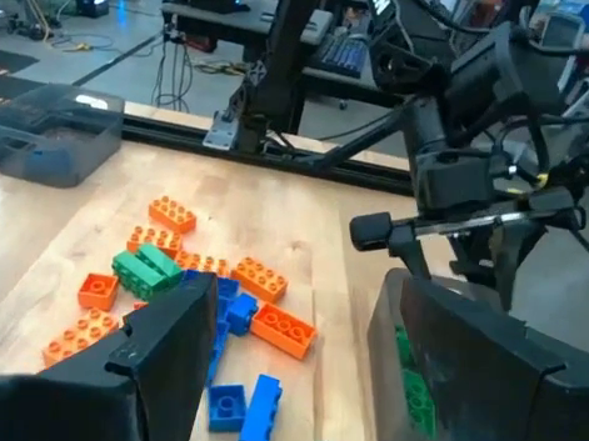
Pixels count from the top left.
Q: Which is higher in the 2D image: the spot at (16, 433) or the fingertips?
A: The fingertips.
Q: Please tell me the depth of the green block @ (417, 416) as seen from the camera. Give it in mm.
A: ~314 mm.
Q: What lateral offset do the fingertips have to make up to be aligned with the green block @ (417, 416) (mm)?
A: Right by 102 mm.
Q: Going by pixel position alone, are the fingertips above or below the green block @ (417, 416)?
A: Above.
